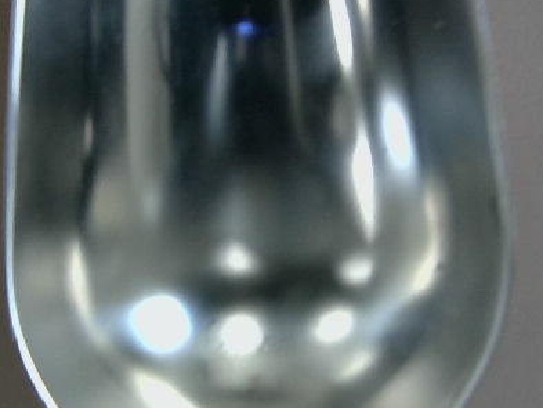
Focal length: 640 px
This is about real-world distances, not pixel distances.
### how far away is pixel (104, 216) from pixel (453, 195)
Around 3.1 in

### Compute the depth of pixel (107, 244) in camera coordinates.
Around 5.4 in

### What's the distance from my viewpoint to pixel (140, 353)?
Around 5.3 in

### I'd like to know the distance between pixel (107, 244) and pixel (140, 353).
Around 1.0 in

